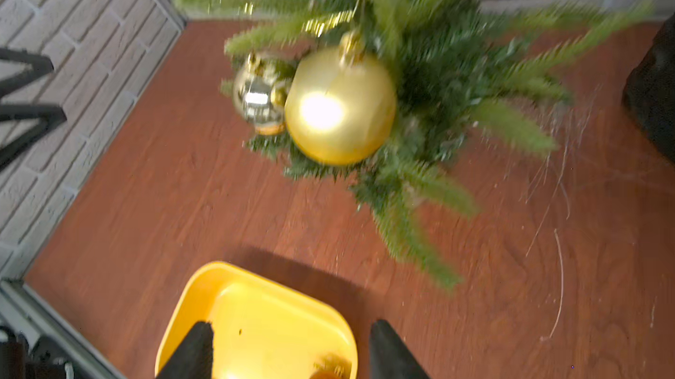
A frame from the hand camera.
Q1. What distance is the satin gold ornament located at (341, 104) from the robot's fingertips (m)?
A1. ~0.104 meters

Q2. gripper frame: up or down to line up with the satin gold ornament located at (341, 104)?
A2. Up

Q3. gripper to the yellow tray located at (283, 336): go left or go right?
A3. Left

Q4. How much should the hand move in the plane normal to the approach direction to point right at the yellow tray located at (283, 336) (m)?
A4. 0.013 meters left, 0.302 meters down

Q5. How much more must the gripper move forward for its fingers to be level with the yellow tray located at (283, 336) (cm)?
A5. ~22.1 centimeters

